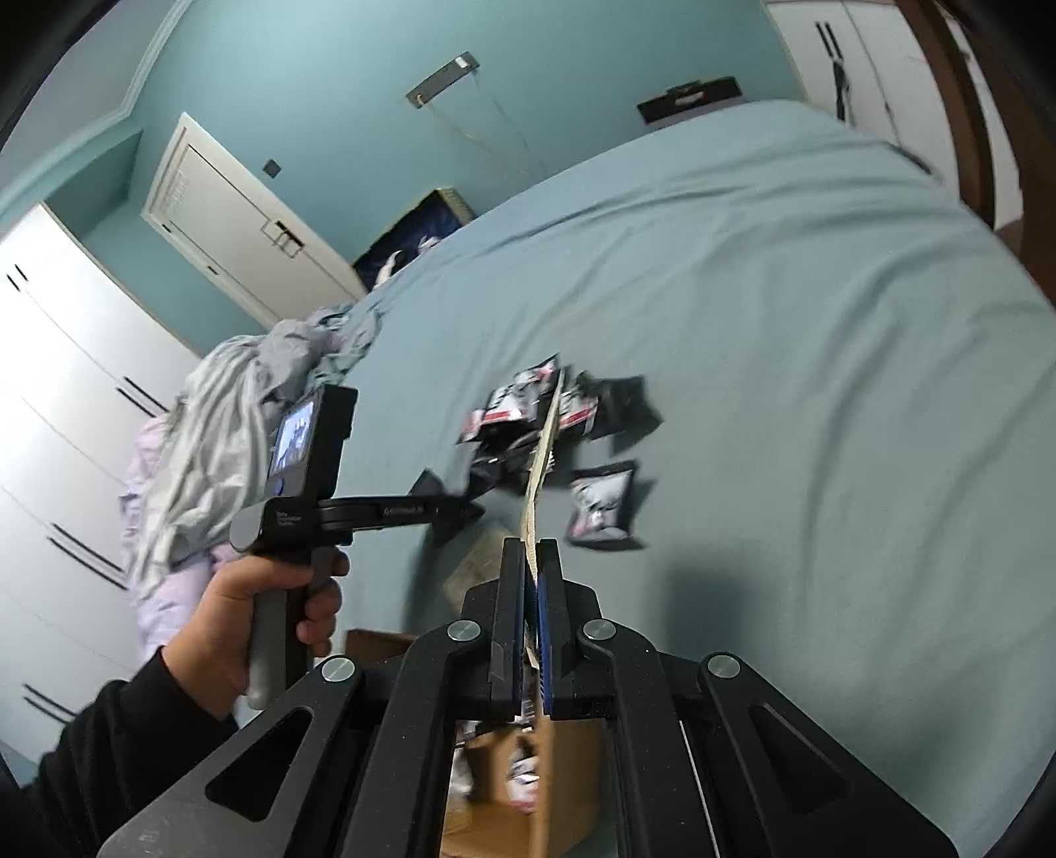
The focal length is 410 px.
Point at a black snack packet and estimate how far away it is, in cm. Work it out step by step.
Position in the image: (599, 523)
Edges: (601, 466), (601, 547)
Span in the image = 547 - 466 = 81 px
True span ~ 6.3 cm
Distance from the camera = focal length * true span / span in the image = 410 * 6.3 / 81 = 31.9 cm
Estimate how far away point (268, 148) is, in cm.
137.8
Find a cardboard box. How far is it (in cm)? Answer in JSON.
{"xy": [566, 746], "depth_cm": 17.8}
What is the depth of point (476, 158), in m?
1.50
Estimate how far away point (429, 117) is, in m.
1.33
